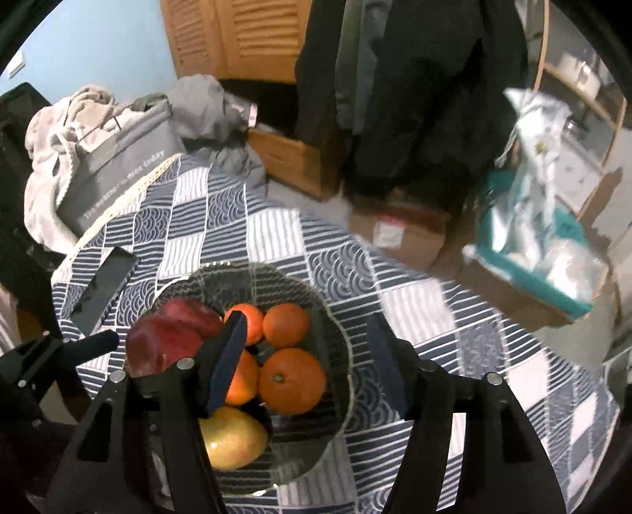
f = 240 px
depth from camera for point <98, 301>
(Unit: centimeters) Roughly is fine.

27 centimeters.

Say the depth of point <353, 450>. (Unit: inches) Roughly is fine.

7 inches.

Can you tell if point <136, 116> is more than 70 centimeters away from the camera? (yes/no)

No.

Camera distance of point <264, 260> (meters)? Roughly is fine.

0.31 meters.

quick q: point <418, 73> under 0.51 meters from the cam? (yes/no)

Yes.

